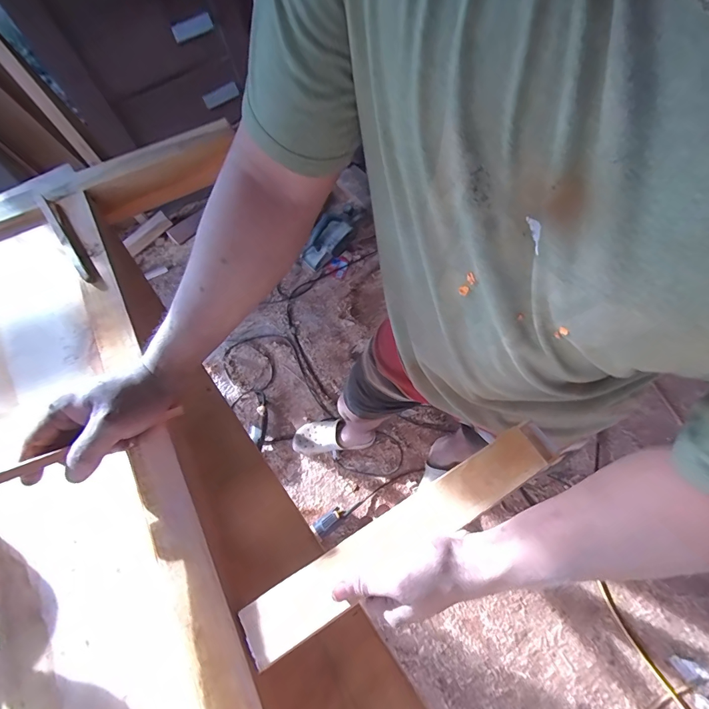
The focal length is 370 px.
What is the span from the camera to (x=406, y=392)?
0.683 m

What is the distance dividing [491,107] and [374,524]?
35.8 cm

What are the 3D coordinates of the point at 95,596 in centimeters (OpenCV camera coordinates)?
(-24.6, 23.0, 35.3)

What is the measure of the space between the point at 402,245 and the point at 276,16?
17.3cm

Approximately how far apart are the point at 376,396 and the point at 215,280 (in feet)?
1.498

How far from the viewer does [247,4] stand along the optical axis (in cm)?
185.0

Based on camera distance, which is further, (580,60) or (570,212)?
(570,212)

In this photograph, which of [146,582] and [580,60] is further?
[146,582]

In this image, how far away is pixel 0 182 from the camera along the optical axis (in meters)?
1.568

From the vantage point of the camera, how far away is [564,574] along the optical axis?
299mm

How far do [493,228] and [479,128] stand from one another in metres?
0.060

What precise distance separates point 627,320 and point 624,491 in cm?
18.3

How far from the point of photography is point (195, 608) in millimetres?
336

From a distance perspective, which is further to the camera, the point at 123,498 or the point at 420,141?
the point at 123,498

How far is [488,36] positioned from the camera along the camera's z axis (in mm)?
169

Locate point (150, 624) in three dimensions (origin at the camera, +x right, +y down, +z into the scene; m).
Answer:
(-0.187, 0.248, 0.340)

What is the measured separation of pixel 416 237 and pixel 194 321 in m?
0.227

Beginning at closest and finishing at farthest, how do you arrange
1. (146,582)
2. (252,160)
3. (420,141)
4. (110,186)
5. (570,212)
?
(570,212)
(420,141)
(252,160)
(146,582)
(110,186)

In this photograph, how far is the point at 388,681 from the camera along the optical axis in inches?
14.26

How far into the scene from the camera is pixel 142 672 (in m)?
0.326

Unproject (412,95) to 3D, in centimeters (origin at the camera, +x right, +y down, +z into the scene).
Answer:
(3.2, -14.3, 20.5)

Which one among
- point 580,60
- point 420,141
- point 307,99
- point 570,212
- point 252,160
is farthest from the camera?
point 252,160

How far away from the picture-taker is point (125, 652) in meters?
0.332
